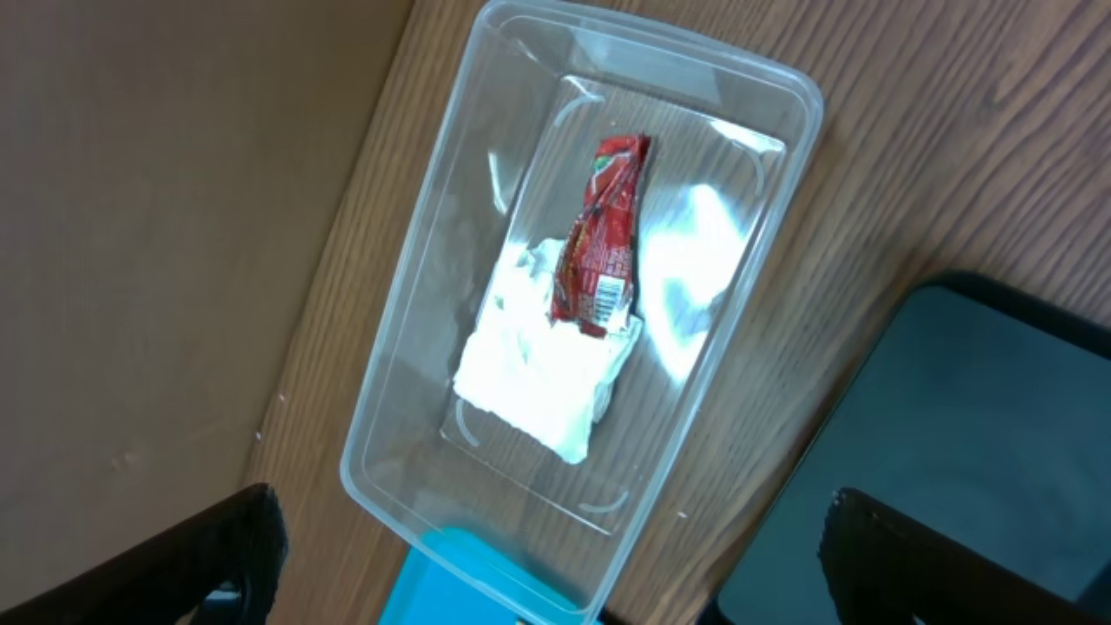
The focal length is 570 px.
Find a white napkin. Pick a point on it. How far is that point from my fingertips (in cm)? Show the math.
Where the fingertips would meet: pixel (549, 517), depth: about 9.5 cm
White napkin: pixel (539, 370), depth: about 40.2 cm
Ahead = object depth - fingertip depth = 40.2 - 9.5 = 30.7 cm
Right of the fingertips: about -0.8 cm
Down from the fingertips: about 0.8 cm
Distance = sqrt(ahead^2 + right^2 + down^2) = sqrt(30.7^2 + (-0.8)^2 + 0.8^2) = 30.7 cm
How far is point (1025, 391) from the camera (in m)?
0.302
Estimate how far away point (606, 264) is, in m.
0.365
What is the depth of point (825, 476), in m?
0.343
